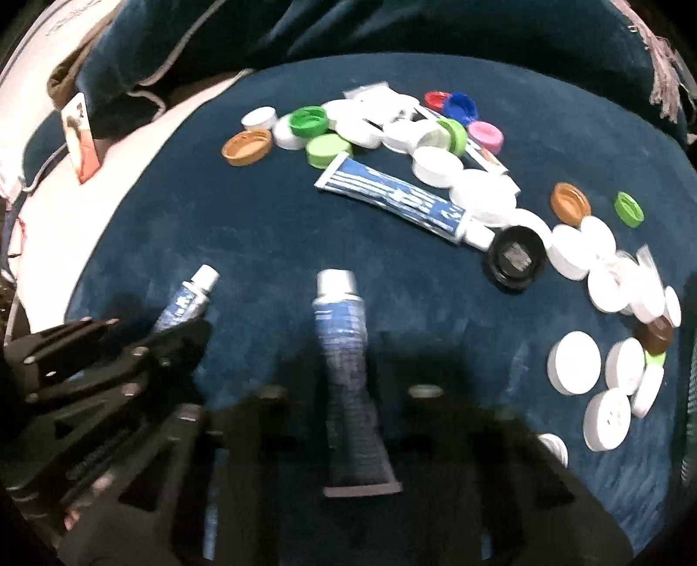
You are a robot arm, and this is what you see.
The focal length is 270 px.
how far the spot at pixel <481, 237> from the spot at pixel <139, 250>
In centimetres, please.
23.3 cm
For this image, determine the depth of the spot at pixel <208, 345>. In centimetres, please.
12.4 cm
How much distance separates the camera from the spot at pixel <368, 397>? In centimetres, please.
9.7 cm
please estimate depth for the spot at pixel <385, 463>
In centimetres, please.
8.2 cm
